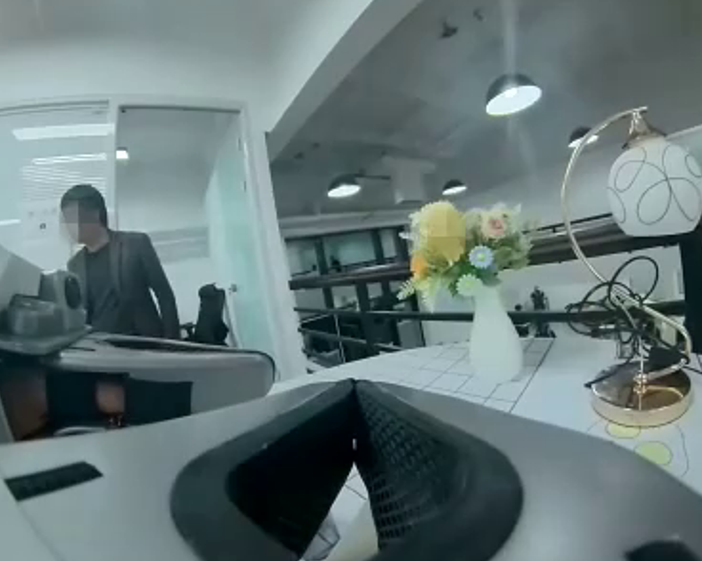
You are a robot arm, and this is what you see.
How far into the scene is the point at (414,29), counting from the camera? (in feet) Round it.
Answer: 6 feet
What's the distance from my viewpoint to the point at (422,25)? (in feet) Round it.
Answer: 6 feet
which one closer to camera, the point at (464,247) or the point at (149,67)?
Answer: the point at (464,247)
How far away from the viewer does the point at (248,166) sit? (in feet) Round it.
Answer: 6 feet
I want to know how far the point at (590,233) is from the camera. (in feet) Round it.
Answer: 2 feet
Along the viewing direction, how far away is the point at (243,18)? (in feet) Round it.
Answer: 5 feet
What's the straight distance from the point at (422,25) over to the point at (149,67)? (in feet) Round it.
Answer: 7 feet
